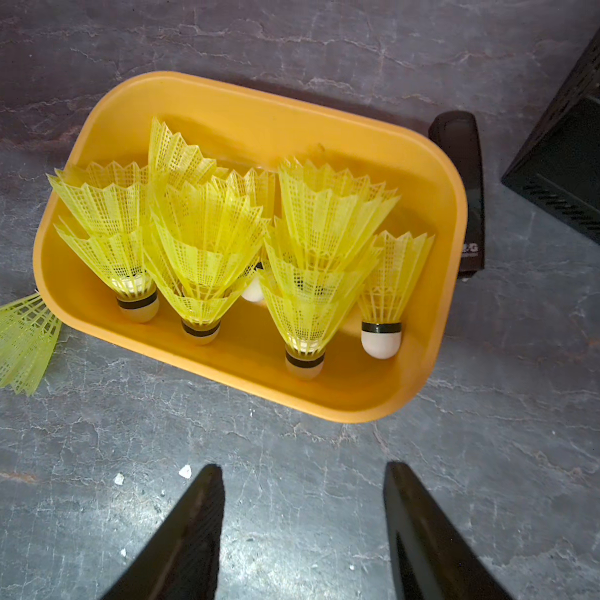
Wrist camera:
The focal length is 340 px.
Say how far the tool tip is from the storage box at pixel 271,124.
The fingertips are 8.1 inches from the storage box at pixel 271,124.
